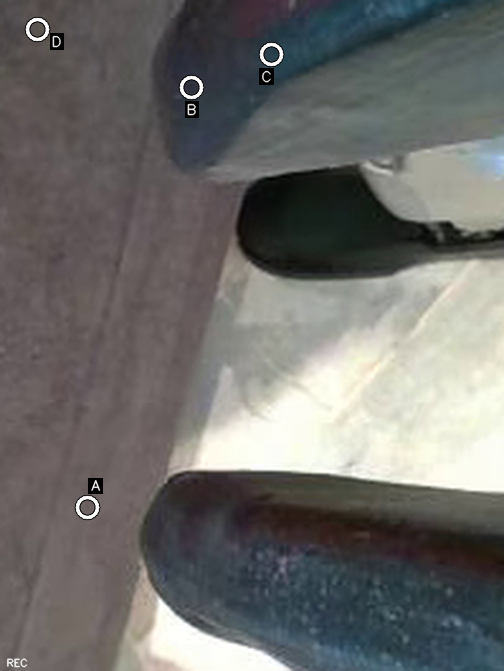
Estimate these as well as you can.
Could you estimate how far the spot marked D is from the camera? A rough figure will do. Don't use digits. Twenty centimetres
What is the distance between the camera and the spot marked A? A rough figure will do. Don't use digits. Twenty-two centimetres
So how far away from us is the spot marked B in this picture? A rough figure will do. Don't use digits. Nine centimetres
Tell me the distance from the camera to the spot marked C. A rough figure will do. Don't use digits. Eight centimetres
